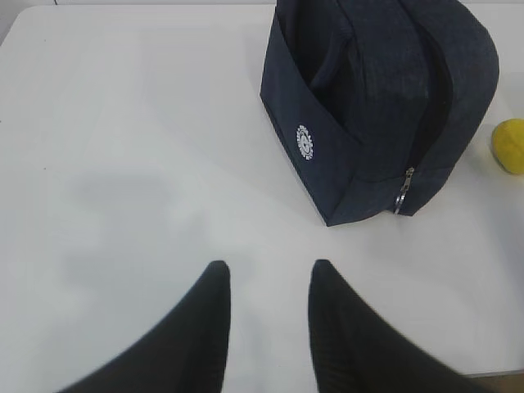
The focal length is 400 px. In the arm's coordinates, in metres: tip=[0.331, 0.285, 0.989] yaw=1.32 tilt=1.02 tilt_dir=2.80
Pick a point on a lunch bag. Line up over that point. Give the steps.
Lunch bag: pixel (377, 98)
Spot straight below the gripper: below the picture
Error right in the picture: about 0.076 m
Error up in the picture: about 0.155 m
Picture right, in the arm's axes = (cos(yaw), sin(yaw)) = (cos(1.32), sin(1.32)) = (0.248, 0.969)
Picture up, in the arm's axes = (-sin(yaw), cos(yaw)) = (-0.969, 0.248)
Move = error right * picture right + error up * picture up = 0.076 * (0.248, 0.969) + 0.155 * (-0.969, 0.248) = (-0.131, 0.112) m
Goal = tip + move = (0.331, 0.285) + (-0.131, 0.112) = (0.200, 0.397) m
Distance to move = sqrt((-0.131)^2 + 0.112^2) = 0.172 m
Lined up to begin with (within 0.02 m)? 0.172 >= 0.02, so no
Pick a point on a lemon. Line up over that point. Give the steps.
Lemon: pixel (509, 146)
Spot straight below the gripper: below the picture
Error right in the picture: about 0.267 m
Error up in the picture: about 0.234 m
Picture right, in the arm's axes = (cos(yaw), sin(yaw)) = (cos(1.32), sin(1.32)) = (0.248, 0.969)
Picture up, in the arm's axes = (-sin(yaw), cos(yaw)) = (-0.969, 0.248)
Move = error right * picture right + error up * picture up = 0.267 * (0.248, 0.969) + 0.234 * (-0.969, 0.248) = (-0.161, 0.317) m
Goal = tip + move = (0.331, 0.285) + (-0.161, 0.317) = (0.170, 0.602) m
Distance to move = sqrt((-0.161)^2 + 0.317^2) = 0.356 m
Lined up to begin with (within 0.02 m)? 0.356 >= 0.02, so no
